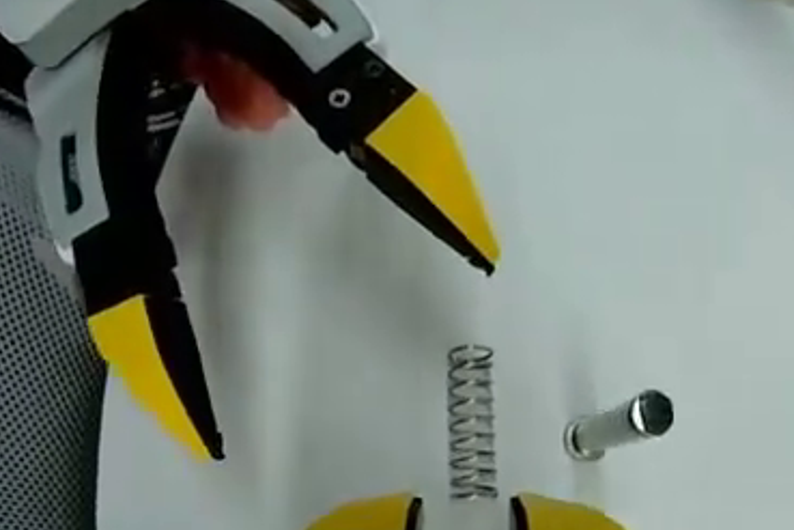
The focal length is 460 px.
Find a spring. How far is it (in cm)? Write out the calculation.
Pixel: (472, 419)
Edge pixels: (467, 345), (473, 498)
Apparent size = √((473 - 467)² + (498 - 345)²) = 153 px
True size ≈ 5.5 cm
Depth = focal length · true size / apparent size = 460 · 5.5 / 153 = 16.5 cm
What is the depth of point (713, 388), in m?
0.158
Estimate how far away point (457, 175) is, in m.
0.111
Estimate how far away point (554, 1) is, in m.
0.272
